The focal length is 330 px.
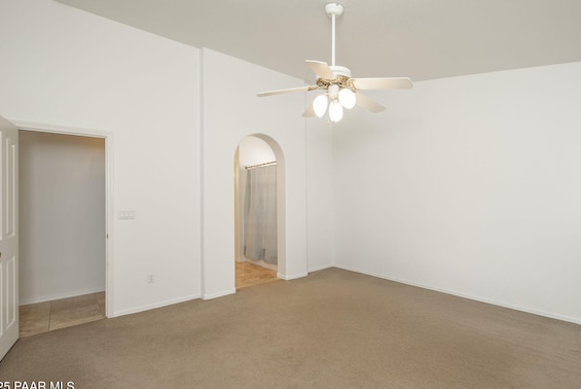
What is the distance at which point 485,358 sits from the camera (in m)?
2.71

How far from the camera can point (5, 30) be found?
9.86 feet

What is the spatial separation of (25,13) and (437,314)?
5154 millimetres

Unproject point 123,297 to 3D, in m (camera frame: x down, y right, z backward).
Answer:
(1.12, -1.81, -3.66)

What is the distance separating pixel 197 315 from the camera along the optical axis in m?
3.66

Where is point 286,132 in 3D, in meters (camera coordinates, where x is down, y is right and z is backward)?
(-0.97, -0.06, -5.05)

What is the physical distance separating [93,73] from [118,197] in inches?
51.7

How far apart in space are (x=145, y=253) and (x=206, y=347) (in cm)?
142

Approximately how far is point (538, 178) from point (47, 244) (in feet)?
20.0

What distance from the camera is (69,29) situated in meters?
3.30

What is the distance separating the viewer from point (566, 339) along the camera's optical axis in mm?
3060

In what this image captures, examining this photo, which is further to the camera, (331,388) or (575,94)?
(575,94)

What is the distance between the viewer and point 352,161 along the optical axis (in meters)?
5.53

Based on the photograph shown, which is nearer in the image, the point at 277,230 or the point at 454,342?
the point at 454,342

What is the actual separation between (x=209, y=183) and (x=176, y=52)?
1638mm

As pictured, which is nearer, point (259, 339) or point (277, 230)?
point (259, 339)

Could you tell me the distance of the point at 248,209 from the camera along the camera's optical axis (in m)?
6.45

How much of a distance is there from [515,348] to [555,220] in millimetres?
1591

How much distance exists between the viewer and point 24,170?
167 inches

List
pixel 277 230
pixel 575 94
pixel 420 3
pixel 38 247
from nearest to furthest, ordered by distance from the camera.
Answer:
1. pixel 420 3
2. pixel 575 94
3. pixel 38 247
4. pixel 277 230

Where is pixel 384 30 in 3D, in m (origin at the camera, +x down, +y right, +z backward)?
(-1.68, 0.96, -3.27)

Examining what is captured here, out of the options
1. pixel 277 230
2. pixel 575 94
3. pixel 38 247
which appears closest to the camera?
pixel 575 94

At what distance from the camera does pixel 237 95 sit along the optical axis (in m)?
4.44
